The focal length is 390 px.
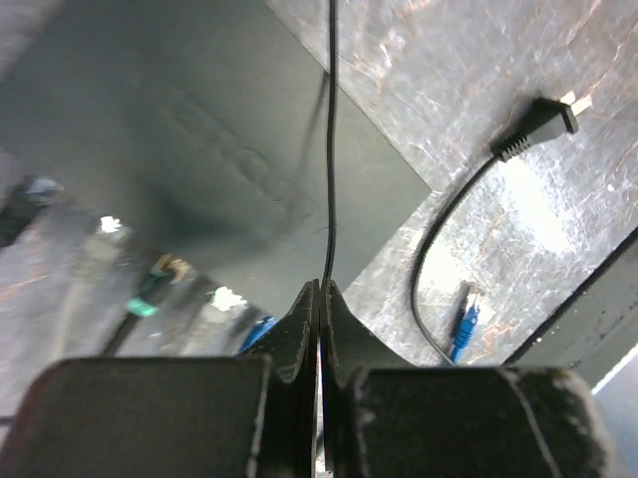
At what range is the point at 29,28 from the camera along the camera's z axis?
0.140 meters

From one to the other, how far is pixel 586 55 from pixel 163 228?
10.20 inches

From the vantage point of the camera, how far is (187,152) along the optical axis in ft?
0.494

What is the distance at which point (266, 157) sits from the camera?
0.162 metres

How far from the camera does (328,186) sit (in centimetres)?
17.7

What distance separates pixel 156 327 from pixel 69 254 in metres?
0.053

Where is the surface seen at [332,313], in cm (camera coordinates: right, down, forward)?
(0.2, 2.0, 10.9)

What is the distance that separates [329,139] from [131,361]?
0.146 meters

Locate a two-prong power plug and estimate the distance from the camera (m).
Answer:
[539,118], 0.220 m

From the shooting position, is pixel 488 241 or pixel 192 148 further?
pixel 488 241

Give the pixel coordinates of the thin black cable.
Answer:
(330, 149)

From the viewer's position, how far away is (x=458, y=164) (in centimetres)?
22.8

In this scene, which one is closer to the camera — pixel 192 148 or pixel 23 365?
pixel 192 148

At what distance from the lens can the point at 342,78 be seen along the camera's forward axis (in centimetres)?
18.6

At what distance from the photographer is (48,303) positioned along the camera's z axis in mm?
175

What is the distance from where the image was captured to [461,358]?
0.292 metres

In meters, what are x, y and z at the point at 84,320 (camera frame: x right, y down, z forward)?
(-0.113, 0.038, 0.183)

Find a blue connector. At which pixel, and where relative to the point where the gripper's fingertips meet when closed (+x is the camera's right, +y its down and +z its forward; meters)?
(465, 323), offset (0.098, 0.038, 0.118)

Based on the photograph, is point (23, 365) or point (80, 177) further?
point (23, 365)

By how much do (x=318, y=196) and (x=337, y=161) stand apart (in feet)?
0.058
